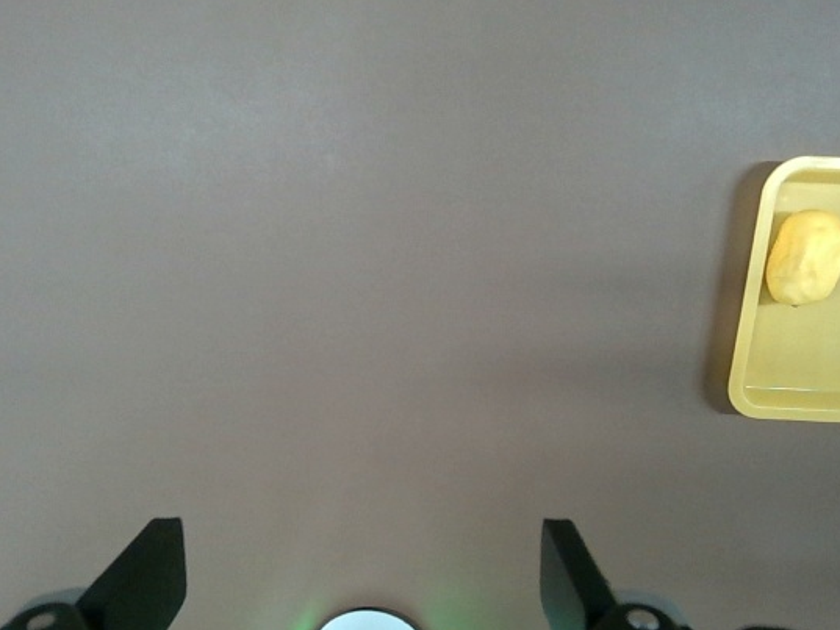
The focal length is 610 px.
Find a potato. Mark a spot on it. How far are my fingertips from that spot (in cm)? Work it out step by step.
Where the fingertips would meet: at (363, 559), depth ~ 16.4 cm
Potato: at (807, 255), depth ~ 57.1 cm
Forward = object depth - fingertip depth = 57.1 - 16.4 = 40.7 cm
Right of the fingertips ~ 39.6 cm
Down from the fingertips ~ -13.3 cm
Straight-line distance = sqrt(forward**2 + right**2 + down**2) = sqrt(40.7**2 + 39.6**2 + (-13.3)**2) = 58.3 cm
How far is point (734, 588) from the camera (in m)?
0.699
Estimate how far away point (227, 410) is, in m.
0.682
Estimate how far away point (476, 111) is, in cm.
59.3
